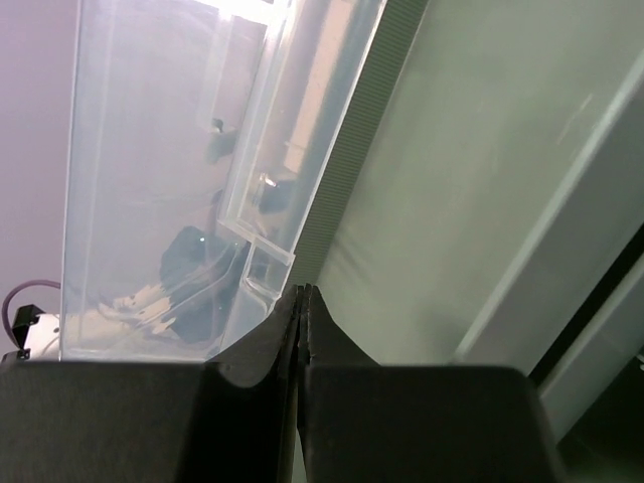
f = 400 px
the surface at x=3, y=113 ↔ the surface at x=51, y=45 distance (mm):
140
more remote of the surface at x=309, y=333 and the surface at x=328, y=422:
surface at x=309, y=333
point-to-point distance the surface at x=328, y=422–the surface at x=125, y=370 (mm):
18
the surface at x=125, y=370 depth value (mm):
34
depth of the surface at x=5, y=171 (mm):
694
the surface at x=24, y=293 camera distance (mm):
777
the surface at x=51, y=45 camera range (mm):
649
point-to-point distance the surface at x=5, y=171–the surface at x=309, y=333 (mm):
836
